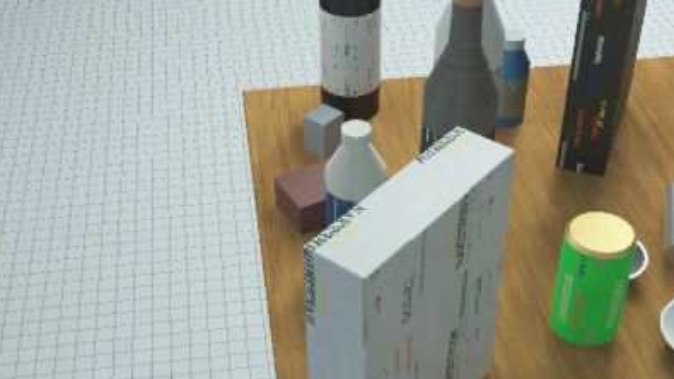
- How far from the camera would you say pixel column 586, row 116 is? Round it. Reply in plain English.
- Pixel column 586, row 116 has a depth from the camera of 47 inches.
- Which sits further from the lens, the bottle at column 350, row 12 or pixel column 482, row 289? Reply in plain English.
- Of pixel column 482, row 289 and the bottle at column 350, row 12, the more remote from the camera is the bottle at column 350, row 12.
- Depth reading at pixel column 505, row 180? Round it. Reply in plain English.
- The camera's distance to pixel column 505, row 180 comes out to 33 inches.
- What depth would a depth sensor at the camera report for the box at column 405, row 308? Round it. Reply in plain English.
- By my estimate, the box at column 405, row 308 is 31 inches from the camera.
